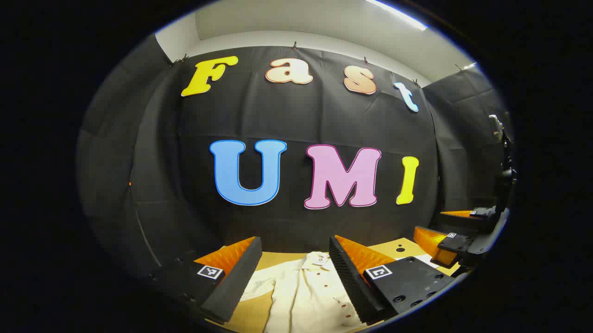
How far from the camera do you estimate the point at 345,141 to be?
59.7cm

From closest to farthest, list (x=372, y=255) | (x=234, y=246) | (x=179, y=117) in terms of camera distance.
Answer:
1. (x=372, y=255)
2. (x=234, y=246)
3. (x=179, y=117)

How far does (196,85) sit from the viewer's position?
54.7 cm

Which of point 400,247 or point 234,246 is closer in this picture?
point 234,246

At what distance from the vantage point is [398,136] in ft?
1.99

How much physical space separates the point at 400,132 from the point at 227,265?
845mm

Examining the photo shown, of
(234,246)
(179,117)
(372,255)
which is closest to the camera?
(372,255)

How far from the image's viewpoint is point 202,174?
0.58 m

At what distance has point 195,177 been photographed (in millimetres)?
583

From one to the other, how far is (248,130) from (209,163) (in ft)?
0.80

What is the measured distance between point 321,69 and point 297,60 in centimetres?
14.5

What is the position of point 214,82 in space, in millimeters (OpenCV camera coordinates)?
(-439, -533, 563)

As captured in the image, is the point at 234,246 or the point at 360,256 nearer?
the point at 360,256

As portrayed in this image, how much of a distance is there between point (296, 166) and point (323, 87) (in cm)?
44.8

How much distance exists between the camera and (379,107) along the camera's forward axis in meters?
0.60

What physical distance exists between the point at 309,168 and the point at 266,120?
0.29m

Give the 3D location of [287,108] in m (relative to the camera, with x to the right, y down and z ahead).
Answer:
(-0.041, -0.299, 0.587)

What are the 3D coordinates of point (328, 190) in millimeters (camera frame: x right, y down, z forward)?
(137, 99, 614)

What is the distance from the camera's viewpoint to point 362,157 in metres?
0.60

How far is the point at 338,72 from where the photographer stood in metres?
0.60

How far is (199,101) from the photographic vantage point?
22.08 inches

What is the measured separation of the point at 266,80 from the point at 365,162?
0.64m

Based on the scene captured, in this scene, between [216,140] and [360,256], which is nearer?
[360,256]
